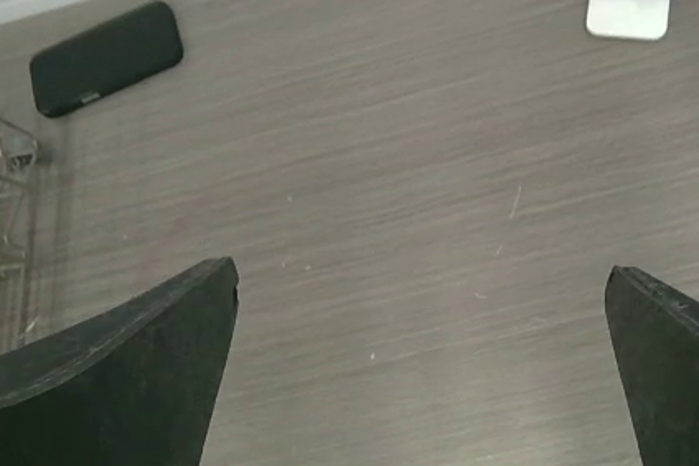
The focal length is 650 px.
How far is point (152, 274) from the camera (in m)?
0.553
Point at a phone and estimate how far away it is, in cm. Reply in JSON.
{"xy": [136, 45], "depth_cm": 61.6}
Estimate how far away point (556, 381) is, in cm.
47.6
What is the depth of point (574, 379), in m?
0.474
